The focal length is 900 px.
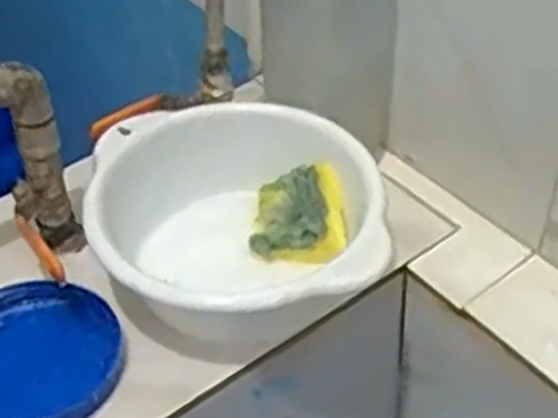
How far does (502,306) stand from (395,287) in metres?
0.081

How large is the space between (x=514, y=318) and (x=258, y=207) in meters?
0.210

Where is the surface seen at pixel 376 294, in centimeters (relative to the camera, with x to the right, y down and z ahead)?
(7.2, 6.4, 67.0)

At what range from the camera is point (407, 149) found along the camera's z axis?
0.753 metres

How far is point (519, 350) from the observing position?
631 mm

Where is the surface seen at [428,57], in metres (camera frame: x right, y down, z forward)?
(0.116, -0.118, 0.702)

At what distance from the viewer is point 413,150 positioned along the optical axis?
0.747 m

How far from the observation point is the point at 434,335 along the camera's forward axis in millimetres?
746

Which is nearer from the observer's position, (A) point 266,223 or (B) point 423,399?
(A) point 266,223

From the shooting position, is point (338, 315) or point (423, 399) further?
point (423, 399)

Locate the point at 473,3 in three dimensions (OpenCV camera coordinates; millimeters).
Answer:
(145, -153, 672)

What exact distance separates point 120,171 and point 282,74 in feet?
0.487

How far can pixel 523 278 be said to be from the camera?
67.0 centimetres

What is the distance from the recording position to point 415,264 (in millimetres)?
681

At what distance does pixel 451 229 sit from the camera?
70.6cm

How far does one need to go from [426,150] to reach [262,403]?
0.252 meters

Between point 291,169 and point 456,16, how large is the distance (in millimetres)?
171

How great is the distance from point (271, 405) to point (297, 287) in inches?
5.08

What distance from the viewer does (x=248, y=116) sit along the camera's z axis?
0.686m

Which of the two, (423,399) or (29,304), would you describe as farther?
(423,399)

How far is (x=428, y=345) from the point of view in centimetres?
75.1
